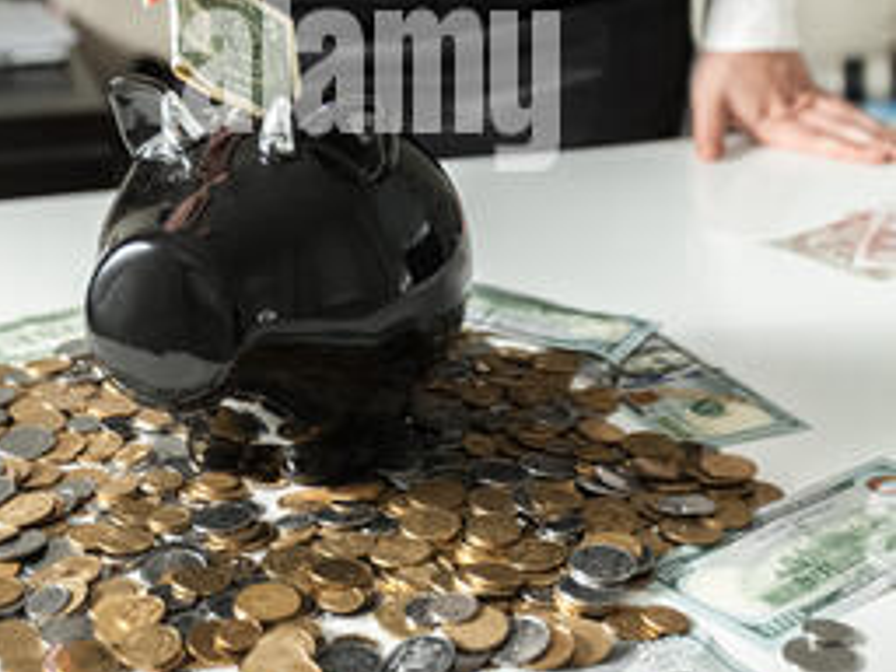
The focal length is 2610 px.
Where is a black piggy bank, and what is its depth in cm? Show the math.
Location: (278, 271)
Endpoints: (113, 208), (453, 334)
Span in pixels = sqrt((453 - 113)^2 + (334 - 208)^2) = 363 px
True span: about 12.9 cm
Depth = focal length * true span / span in pixels = 2610 * 12.9 / 363 = 92.8 cm
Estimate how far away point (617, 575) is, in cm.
89.0
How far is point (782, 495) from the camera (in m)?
0.953
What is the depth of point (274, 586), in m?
0.888
